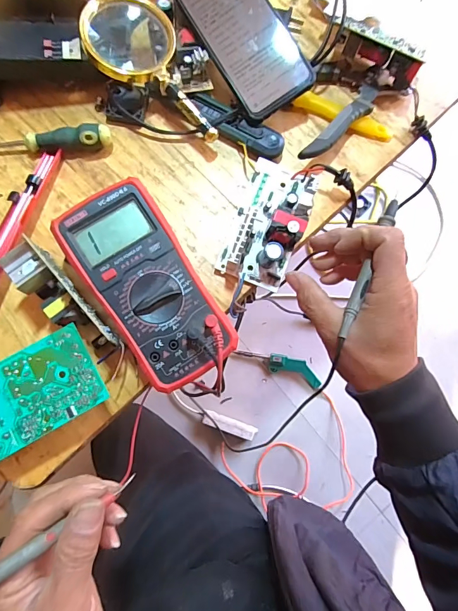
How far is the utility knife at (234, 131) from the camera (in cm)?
39.3
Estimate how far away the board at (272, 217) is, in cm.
36.9
